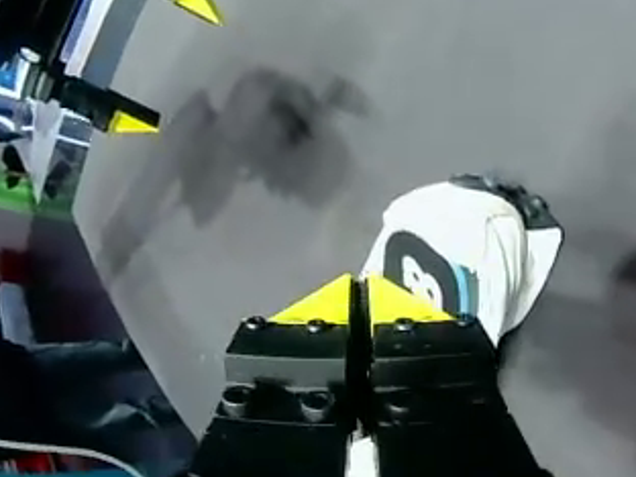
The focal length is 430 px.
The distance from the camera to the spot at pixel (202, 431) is 51 cm.
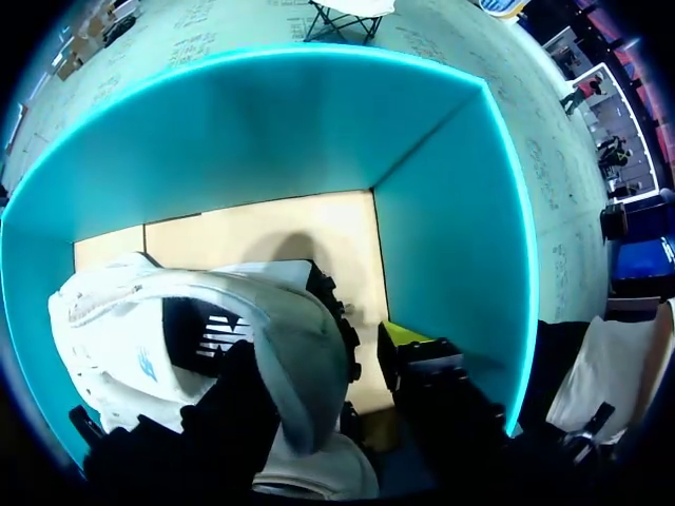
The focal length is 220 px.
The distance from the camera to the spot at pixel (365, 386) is 17 cm.
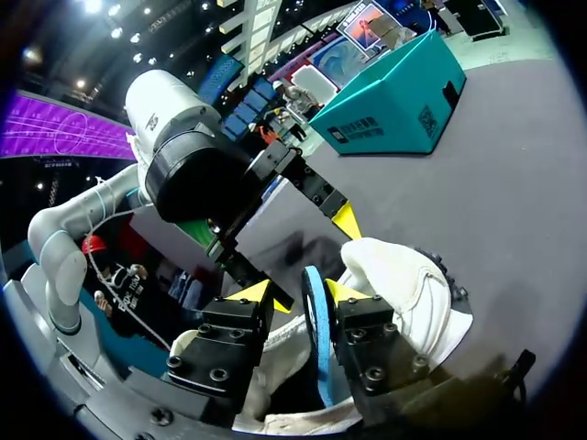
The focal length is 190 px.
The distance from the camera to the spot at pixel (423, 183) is 23 cm.
